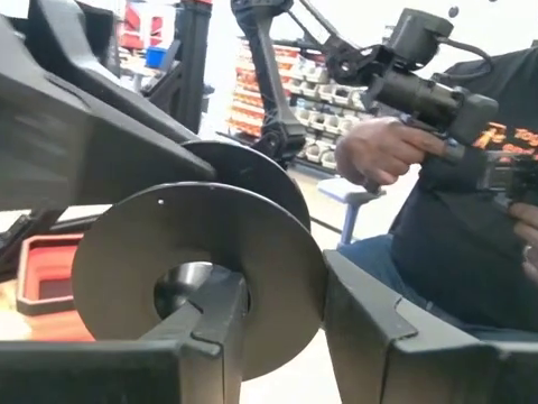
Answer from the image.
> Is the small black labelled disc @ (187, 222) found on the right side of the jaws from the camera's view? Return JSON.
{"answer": false}
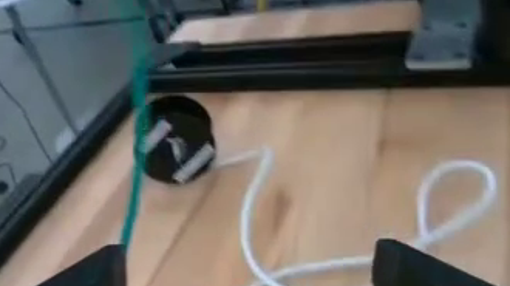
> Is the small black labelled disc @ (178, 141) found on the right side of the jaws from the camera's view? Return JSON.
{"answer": false}
